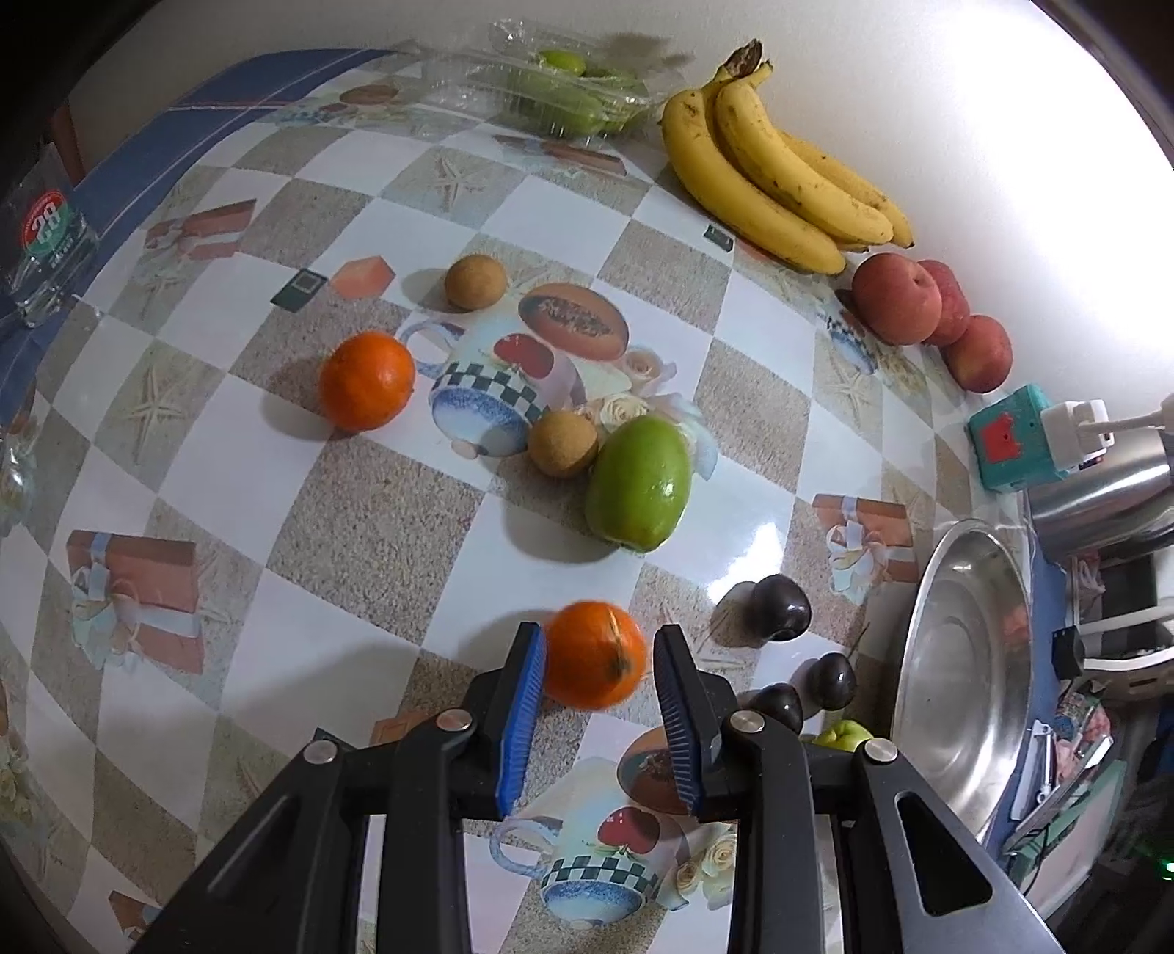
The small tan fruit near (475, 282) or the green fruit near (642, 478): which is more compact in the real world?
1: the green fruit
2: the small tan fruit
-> 2: the small tan fruit
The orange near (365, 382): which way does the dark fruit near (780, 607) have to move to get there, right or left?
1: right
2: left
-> 2: left
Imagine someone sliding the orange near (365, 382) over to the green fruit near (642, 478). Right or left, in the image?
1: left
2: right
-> 2: right
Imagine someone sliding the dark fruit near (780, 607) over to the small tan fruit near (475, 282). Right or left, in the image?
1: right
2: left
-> 2: left
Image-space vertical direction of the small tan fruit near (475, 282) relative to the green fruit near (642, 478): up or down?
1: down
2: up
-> 2: up
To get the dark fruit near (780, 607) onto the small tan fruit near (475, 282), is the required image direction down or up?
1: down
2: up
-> 2: up
